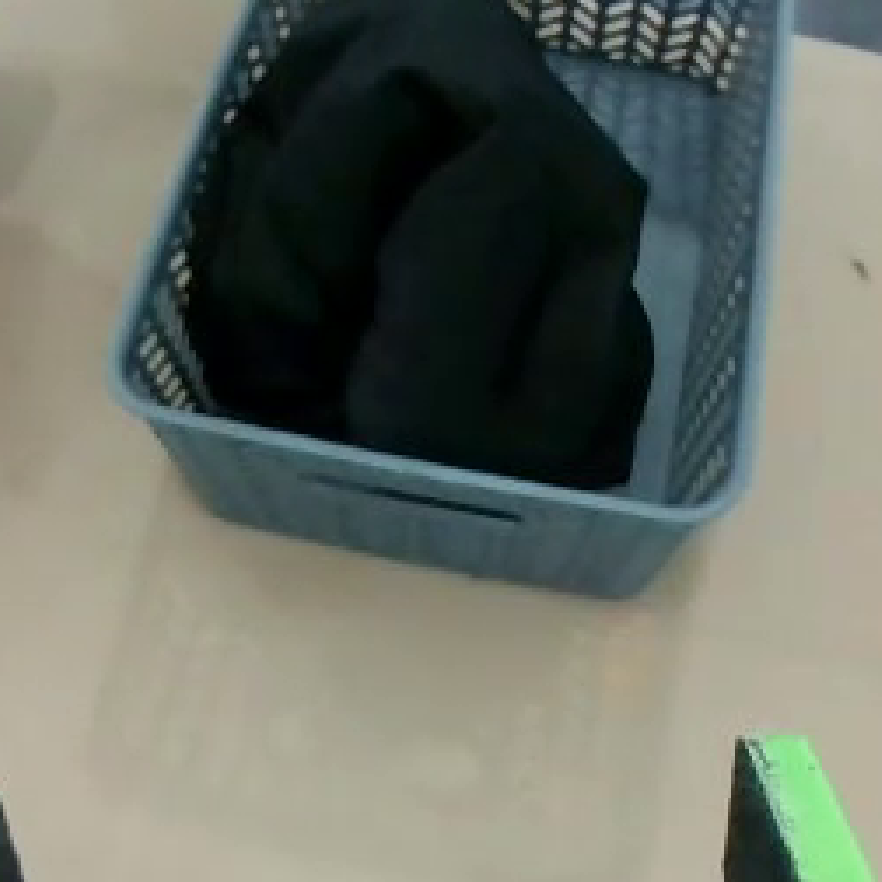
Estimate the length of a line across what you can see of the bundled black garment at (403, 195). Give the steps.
Physical size ≈ 16.4 cm
Opposite edges: (214, 157), (639, 243)
Size in the image = √((639 - 214)² + (243 - 157)²) = 434 px
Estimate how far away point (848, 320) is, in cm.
57.9
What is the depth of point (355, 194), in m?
0.43
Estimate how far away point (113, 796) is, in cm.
49.7
